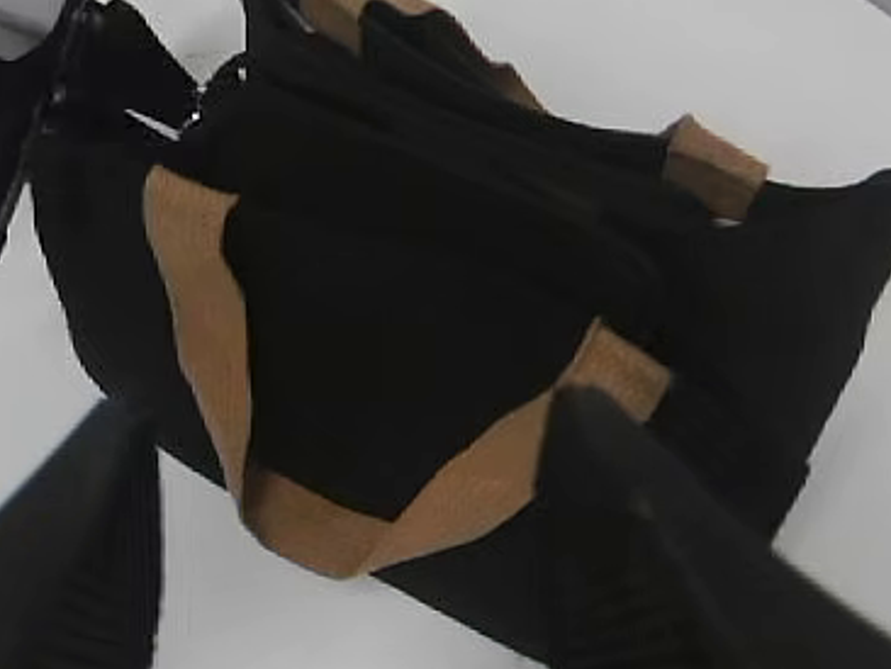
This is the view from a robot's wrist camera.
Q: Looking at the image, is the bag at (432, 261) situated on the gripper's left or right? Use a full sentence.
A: To bring the tool in line with the bag at (432, 261), nudge it right.
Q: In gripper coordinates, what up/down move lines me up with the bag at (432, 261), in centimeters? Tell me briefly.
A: It's 6.7 cm down in the gripper's frame.
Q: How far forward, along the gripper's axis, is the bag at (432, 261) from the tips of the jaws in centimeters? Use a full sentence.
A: Along the tool axis, the bag at (432, 261) sits beyond the tool tip by 19.5 cm.
